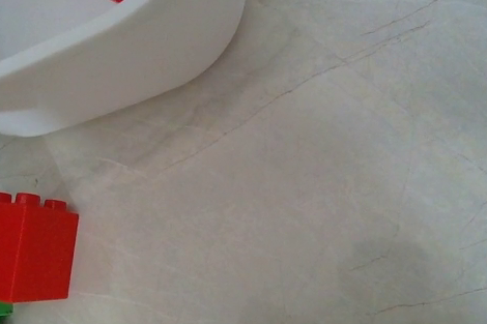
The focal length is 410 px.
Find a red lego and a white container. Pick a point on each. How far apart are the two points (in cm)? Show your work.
Red lego: at (17, 249), depth: about 15.4 cm
White container: at (7, 43), depth: about 21.3 cm
Difference in the image plane: about 10.7 cm
Depth difference = 21.3 - 15.4 = 5.9 cm
Straight-line distance = sqrt(difference in the image plane^2 + depth difference^2) = sqrt(10.7^2 + 5.9^2) = 12.2 cm
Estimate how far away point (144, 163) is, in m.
0.18
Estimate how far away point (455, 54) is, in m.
0.14
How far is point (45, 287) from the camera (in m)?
0.17
